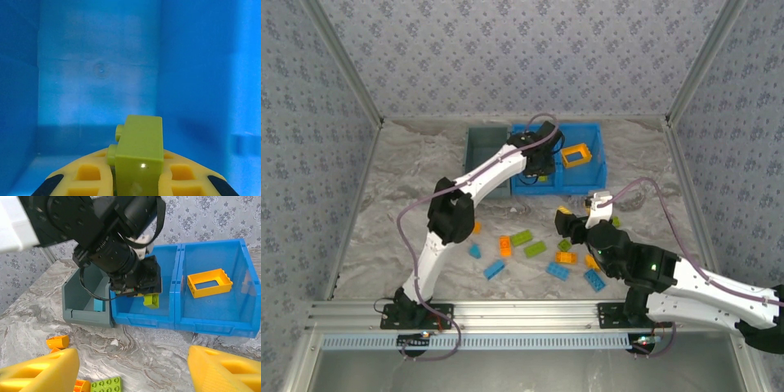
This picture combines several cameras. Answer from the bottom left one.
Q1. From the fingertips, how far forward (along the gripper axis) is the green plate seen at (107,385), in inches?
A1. That'd be 5.6 inches.

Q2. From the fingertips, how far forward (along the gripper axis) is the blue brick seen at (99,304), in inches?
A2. That'd be 13.9 inches.

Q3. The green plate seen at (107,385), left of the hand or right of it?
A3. Pretty sure it's left.

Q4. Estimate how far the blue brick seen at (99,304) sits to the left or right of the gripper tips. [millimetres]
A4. Looks like 96 millimetres left.

